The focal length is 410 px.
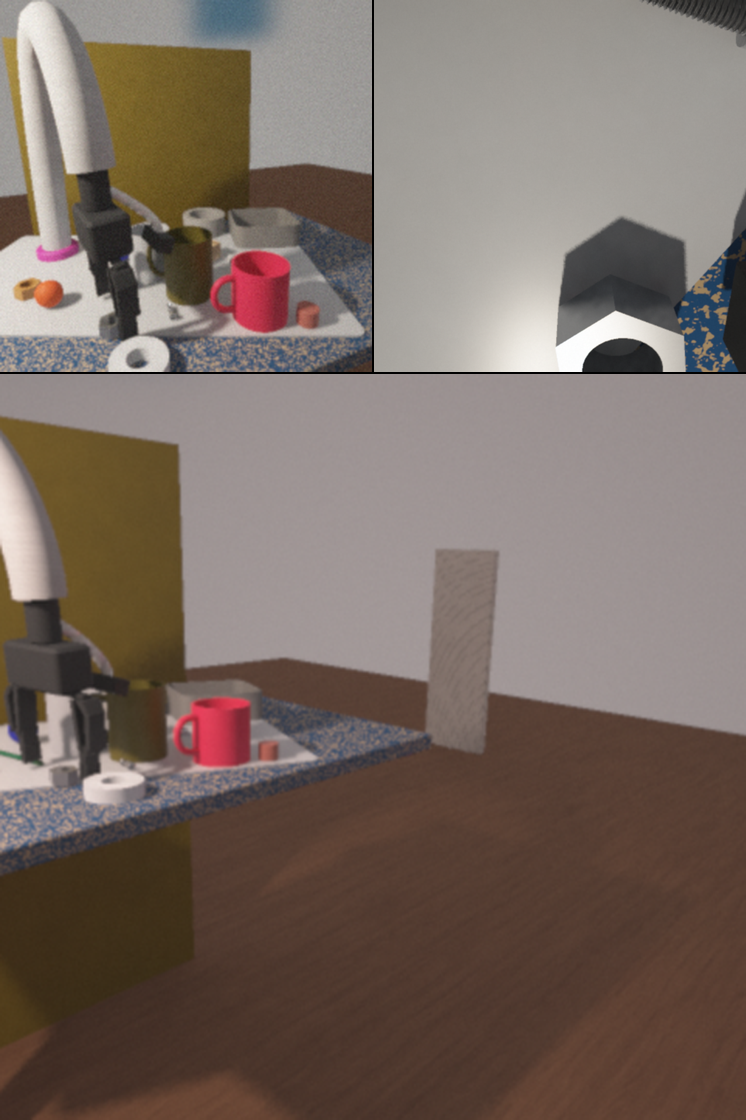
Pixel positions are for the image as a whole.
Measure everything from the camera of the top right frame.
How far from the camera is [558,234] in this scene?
0.367ft

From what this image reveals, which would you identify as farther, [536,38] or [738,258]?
[738,258]

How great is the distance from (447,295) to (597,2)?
0.088 metres

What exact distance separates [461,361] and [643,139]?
0.088 m

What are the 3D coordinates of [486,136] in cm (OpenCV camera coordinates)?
(-1.8, -1.2, 10.3)

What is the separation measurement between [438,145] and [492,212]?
0.88 inches

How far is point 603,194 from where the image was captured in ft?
0.353

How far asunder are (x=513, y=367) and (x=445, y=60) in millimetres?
93

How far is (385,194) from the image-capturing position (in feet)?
0.360

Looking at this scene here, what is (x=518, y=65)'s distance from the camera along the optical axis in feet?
0.319

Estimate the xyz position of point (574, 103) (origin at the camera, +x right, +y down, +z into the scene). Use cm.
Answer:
(0.3, -2.0, 10.0)

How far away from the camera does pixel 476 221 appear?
111mm

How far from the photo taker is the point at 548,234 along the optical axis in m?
0.112

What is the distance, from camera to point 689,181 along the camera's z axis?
0.105 meters

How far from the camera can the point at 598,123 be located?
0.332 feet

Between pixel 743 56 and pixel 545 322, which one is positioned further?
pixel 545 322
